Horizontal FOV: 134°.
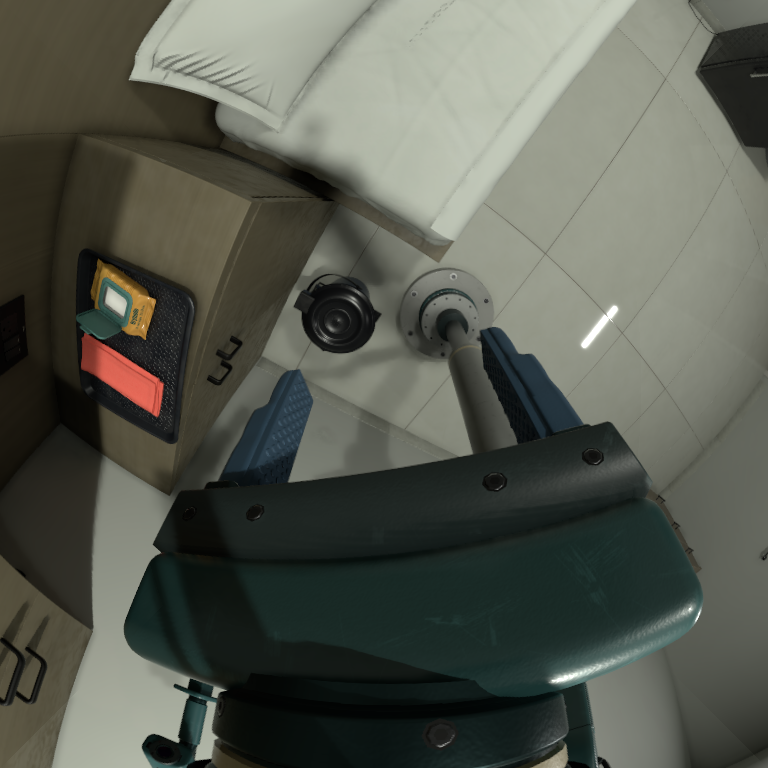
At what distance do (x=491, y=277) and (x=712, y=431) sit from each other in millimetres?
2340

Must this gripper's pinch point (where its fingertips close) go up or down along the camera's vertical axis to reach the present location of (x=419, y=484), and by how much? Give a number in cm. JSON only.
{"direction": "down", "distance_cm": 2.7}

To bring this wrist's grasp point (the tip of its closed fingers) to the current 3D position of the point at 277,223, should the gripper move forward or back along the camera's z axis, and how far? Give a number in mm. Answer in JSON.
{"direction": "forward", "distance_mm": 383}

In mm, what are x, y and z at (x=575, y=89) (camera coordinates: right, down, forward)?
(752, -1157, 752)

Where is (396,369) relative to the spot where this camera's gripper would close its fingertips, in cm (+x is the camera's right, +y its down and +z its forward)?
(5.1, -5.6, 129.0)

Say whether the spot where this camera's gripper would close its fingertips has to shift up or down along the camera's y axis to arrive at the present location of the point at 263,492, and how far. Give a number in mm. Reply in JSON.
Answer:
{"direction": "down", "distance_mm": 33}

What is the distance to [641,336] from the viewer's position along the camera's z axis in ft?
4.25

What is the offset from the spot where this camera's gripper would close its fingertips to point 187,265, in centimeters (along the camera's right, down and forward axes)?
(-30.2, -17.2, 26.1)

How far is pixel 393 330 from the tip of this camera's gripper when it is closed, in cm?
121.3

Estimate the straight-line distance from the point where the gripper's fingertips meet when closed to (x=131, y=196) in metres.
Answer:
0.53

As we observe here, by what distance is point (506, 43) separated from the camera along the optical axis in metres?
0.44

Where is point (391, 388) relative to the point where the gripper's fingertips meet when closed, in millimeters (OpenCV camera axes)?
(31, 28, 1342)

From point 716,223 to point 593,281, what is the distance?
0.95 m

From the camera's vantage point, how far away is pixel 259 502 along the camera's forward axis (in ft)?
0.22

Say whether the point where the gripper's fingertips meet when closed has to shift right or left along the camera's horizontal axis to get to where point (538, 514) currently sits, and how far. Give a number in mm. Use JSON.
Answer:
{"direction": "right", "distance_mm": 23}

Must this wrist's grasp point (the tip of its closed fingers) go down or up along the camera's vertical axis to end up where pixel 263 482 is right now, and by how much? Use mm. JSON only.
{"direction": "down", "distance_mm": 40}

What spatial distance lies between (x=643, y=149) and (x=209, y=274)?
1668 millimetres

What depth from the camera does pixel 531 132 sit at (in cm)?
57.7

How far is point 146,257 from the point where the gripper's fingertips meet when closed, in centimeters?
49.8

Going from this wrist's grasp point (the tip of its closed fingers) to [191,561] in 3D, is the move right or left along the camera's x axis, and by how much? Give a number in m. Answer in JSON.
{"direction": "left", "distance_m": 0.044}
